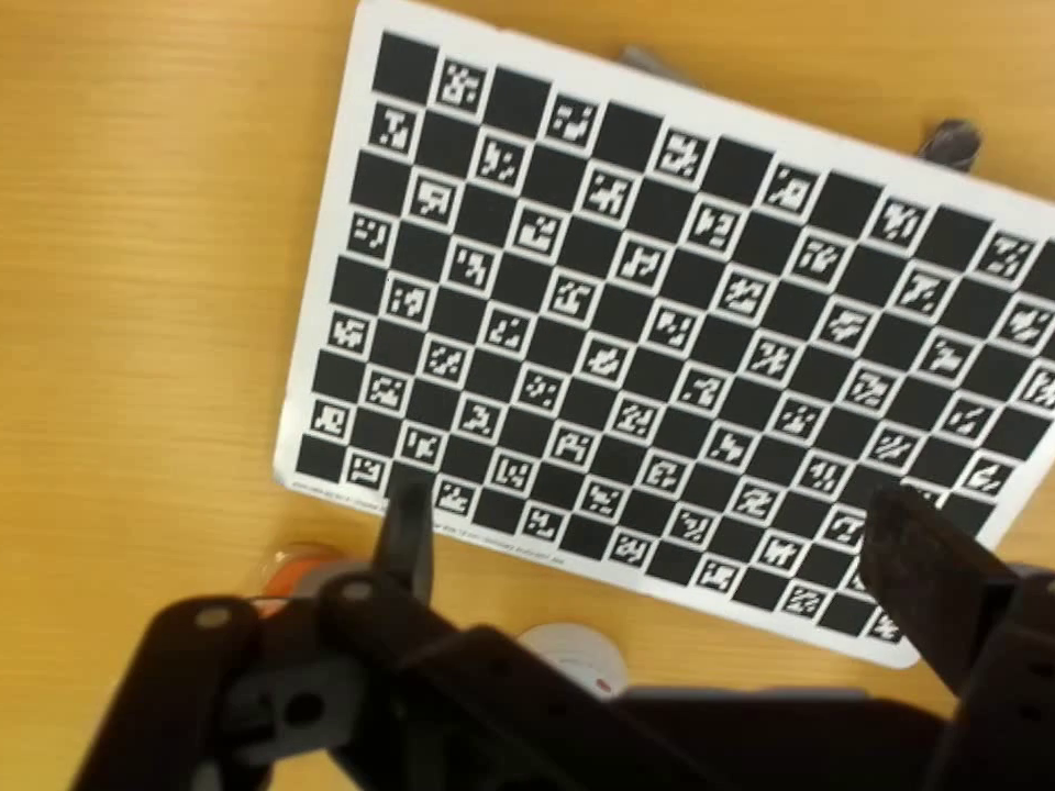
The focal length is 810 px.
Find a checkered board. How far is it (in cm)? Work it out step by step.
Location: (678, 320)
Edges: (315, 234), (1054, 458)
Size in pixels = √((1054 - 315)² + (458 - 234)²) = 772 px
True size ≈ 29.8 cm
Distance from the camera = focal length × true size / size in pixels = 810 × 29.8 / 772 = 31.3 cm
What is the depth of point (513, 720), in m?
0.083
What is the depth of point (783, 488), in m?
0.331
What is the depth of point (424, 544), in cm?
13.4
